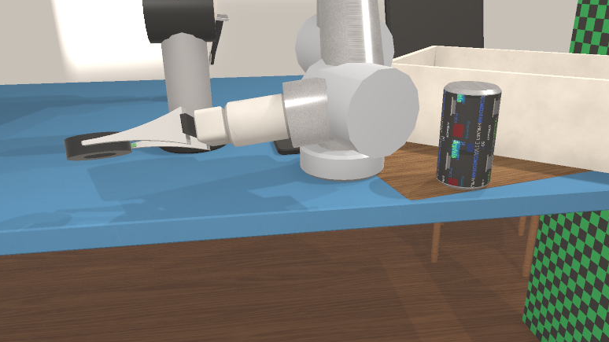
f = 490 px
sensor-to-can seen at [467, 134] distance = 57cm
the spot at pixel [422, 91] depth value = 74cm
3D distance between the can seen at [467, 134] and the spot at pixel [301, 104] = 22cm
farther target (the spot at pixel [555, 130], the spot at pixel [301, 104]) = the spot at pixel [555, 130]
